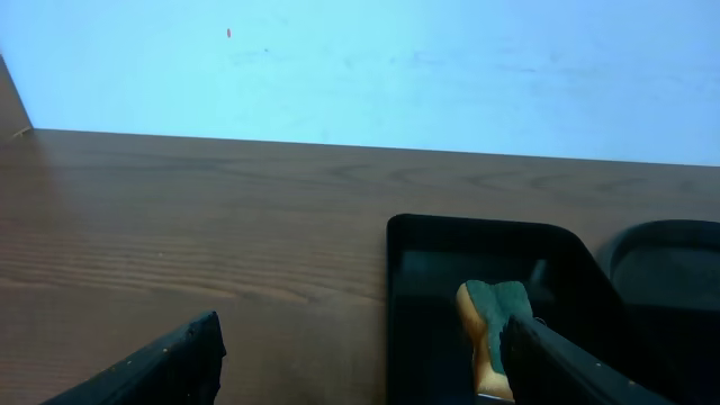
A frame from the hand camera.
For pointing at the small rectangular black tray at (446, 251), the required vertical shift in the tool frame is down.
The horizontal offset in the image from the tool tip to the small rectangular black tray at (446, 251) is 86 mm to the right.
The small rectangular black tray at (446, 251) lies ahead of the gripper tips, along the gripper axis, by 247 mm.
